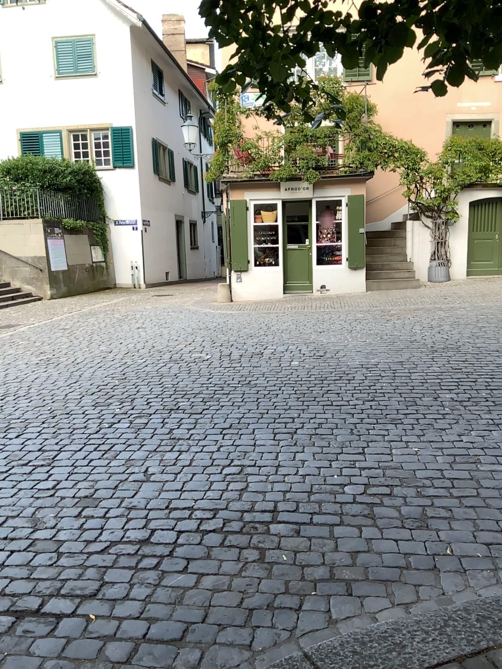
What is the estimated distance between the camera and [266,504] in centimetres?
334

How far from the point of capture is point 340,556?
9.08ft

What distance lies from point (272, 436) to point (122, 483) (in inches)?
49.9

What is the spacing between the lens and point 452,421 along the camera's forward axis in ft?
14.9

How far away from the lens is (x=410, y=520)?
3.09 metres

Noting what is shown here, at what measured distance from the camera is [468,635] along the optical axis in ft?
6.73

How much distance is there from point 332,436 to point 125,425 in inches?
69.7

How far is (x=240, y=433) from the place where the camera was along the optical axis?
14.8ft

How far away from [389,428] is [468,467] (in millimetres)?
842

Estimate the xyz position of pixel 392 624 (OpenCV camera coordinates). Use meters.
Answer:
(0.54, 1.13, 2.14)

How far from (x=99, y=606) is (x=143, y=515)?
0.81 m

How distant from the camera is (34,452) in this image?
429cm

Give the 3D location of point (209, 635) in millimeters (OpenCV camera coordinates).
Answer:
(-173, 1224, 2246)

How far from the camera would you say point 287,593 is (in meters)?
2.49

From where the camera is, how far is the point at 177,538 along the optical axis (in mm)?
2986

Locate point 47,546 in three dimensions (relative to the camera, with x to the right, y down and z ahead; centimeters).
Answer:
(-110, 114, 297)
